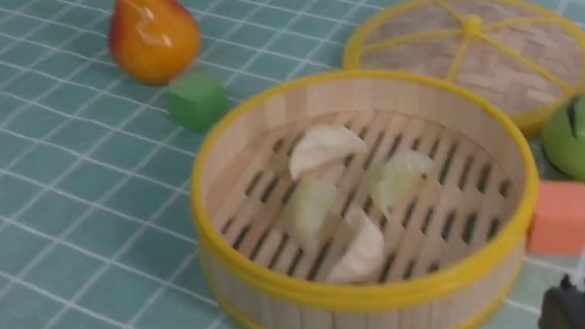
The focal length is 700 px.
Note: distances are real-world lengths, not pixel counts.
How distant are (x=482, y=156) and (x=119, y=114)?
31.5 centimetres

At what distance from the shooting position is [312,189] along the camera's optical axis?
0.458 m

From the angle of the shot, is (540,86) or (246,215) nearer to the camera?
(246,215)

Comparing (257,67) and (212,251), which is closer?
(212,251)

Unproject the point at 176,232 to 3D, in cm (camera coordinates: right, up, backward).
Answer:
(-8.2, -4.9, -50.5)

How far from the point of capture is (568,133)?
468 mm

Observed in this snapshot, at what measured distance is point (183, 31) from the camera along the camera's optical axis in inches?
24.94

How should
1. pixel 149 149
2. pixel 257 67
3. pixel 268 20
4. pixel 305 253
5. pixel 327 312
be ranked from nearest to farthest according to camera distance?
pixel 327 312 < pixel 305 253 < pixel 149 149 < pixel 257 67 < pixel 268 20

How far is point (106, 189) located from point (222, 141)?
0.377 ft

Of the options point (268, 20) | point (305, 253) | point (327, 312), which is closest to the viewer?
point (327, 312)

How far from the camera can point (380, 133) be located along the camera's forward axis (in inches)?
21.04

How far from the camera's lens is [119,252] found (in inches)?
19.52

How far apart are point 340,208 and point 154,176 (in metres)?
0.164

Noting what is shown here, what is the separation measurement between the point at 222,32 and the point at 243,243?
0.325 metres

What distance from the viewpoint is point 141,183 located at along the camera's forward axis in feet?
1.802

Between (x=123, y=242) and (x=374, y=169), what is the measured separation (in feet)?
0.607

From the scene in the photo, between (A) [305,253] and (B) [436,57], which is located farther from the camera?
(B) [436,57]

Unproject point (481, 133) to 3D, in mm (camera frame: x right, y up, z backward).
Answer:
(134, 22, -499)

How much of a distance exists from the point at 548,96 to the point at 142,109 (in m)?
0.342

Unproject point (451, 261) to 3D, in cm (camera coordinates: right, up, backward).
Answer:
(9.7, -5.9, -42.7)

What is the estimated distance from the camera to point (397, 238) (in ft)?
1.469

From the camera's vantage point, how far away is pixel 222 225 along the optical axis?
0.468 metres

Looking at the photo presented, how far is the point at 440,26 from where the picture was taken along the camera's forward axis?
0.635 meters
